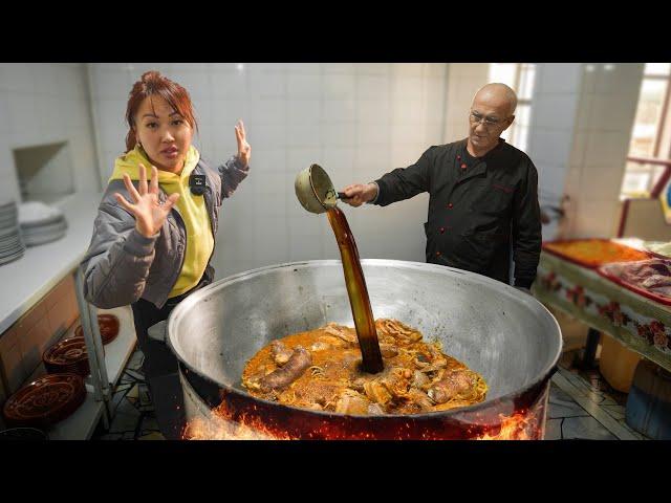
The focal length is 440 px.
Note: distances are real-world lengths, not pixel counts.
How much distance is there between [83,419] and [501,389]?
1.31 metres

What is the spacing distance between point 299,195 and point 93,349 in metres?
1.07

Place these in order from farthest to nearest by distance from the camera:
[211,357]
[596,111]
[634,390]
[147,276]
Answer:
1. [634,390]
2. [596,111]
3. [211,357]
4. [147,276]

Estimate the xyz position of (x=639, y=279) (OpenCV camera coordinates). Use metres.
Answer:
(1.15, 0.11, 1.69)

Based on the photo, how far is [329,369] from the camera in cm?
125

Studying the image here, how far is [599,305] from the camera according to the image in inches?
78.7

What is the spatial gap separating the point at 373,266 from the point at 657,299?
1.13 m

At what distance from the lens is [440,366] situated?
1.26 m

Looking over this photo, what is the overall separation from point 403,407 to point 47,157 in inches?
66.5

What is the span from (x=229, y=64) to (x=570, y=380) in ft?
5.60

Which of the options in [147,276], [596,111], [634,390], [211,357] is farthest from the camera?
[634,390]

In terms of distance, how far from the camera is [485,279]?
1222 millimetres

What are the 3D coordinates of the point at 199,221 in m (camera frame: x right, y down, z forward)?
(-0.35, -0.08, 1.13)

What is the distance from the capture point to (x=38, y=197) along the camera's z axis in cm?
180

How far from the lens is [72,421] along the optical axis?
147cm

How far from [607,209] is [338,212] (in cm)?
108

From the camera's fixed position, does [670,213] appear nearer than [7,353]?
No

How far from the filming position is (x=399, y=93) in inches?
53.1

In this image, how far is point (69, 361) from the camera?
5.62ft

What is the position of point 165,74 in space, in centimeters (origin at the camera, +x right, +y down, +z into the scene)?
(-41, -43, 108)

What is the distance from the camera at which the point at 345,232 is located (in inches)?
44.7

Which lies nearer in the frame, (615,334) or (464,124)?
(464,124)

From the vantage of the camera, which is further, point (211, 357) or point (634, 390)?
point (634, 390)
